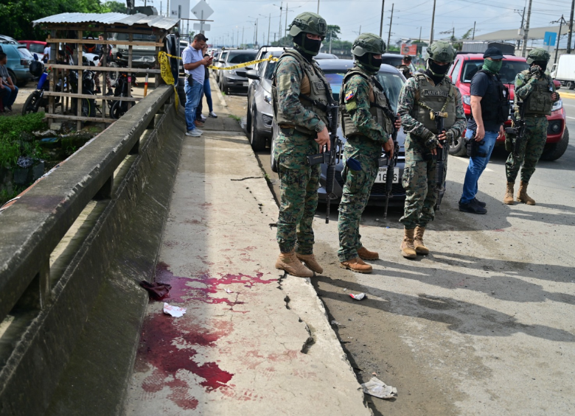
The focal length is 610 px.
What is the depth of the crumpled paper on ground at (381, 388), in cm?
337.1
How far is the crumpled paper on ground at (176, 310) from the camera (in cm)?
367.0
